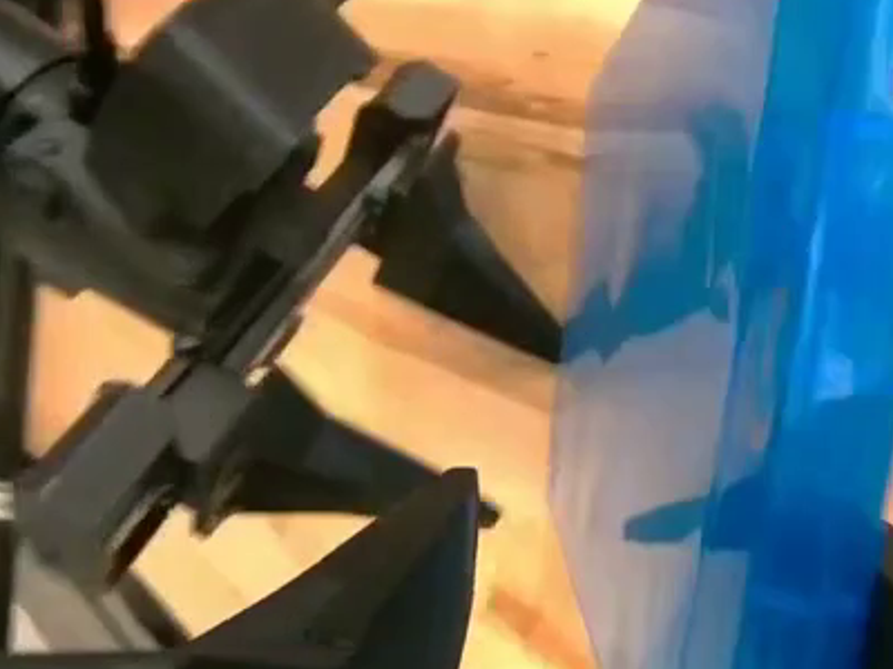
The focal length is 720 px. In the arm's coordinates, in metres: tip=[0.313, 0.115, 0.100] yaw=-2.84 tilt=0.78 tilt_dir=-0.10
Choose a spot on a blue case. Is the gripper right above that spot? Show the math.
Blue case: at (782, 81)
Where the gripper would land: (861, 414)
Offset right in the picture ~ 0.034 m (measured in the arm's xy plane; from this camera angle, the point appears left of the landing spot)
Offset up in the picture ~ 0.048 m
Picture right, in the arm's axes = (cos(yaw), sin(yaw)) = (cos(-2.84), sin(-2.84)) = (-0.955, -0.297)
Picture up, in the arm's axes = (-sin(yaw), cos(yaw)) = (0.297, -0.955)
Move = offset right * picture right + offset up * picture up = 0.034 * (-0.955, -0.297) + 0.048 * (0.297, -0.955) = (-0.018, -0.056) m
New position = tip + move = (0.313, 0.115) + (-0.018, -0.056) = (0.295, 0.059) m
Length of the move = sqrt((-0.018)**2 + (-0.056)**2) = 0.059 m
Lined up (within 0.02 m)? 0.059 >= 0.02, so no
